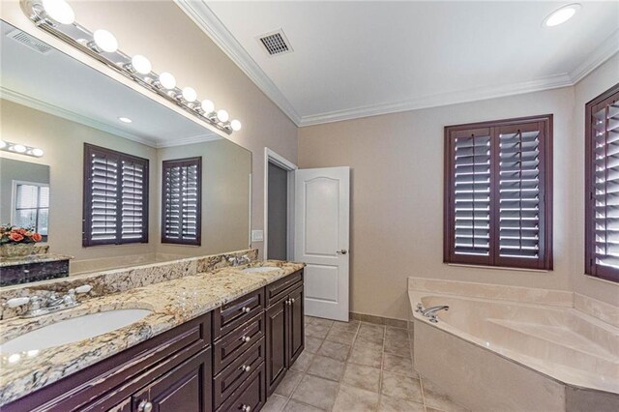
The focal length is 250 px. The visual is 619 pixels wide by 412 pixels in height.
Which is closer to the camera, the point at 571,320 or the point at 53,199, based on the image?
the point at 53,199

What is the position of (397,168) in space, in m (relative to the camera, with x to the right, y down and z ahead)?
(1.07, -0.46, 3.02)

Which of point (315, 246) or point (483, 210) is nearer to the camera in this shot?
point (483, 210)

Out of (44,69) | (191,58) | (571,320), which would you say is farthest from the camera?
(571,320)

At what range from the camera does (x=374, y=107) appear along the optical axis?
3.08 m

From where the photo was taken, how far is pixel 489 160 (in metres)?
2.62

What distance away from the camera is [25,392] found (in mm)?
548

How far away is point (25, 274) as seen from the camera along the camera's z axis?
0.96m

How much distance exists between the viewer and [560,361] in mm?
1977

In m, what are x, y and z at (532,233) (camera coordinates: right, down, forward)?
(2.24, 0.28, 2.48)

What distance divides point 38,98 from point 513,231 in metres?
3.60

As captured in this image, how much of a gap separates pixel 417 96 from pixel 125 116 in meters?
2.82

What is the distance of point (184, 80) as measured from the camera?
164cm

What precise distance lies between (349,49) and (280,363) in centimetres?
254

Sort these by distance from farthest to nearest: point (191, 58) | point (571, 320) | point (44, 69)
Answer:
1. point (571, 320)
2. point (191, 58)
3. point (44, 69)

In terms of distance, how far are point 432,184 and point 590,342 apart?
1.81m

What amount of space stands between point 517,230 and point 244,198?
108 inches

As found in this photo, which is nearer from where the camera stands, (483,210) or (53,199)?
(53,199)

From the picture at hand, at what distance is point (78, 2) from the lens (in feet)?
3.59

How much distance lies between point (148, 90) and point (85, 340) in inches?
50.5

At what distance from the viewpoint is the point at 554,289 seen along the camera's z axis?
2408 millimetres

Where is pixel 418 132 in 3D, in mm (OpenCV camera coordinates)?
(1296, -870, 2939)

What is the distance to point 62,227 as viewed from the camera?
1074 millimetres
